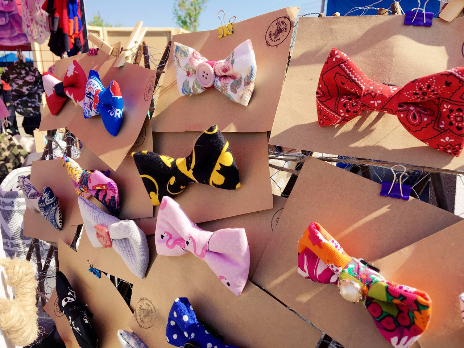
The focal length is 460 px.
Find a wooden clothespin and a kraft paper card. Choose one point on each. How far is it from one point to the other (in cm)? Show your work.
Wooden clothespin: pixel (131, 44), depth ≈ 60.5 cm
Kraft paper card: pixel (213, 99), depth ≈ 51.7 cm
Offset across the image ≈ 14.1 cm
Depth offset = 60.5 - 51.7 = 8.8 cm
Total distance = √(offset across the image² + depth offset²) = √(14.1² + 8.8²) = 16.6 cm
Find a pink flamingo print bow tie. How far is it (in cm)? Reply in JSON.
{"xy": [203, 245], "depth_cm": 47.4}
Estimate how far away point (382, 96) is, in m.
0.407
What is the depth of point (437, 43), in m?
0.425
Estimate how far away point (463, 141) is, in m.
0.380
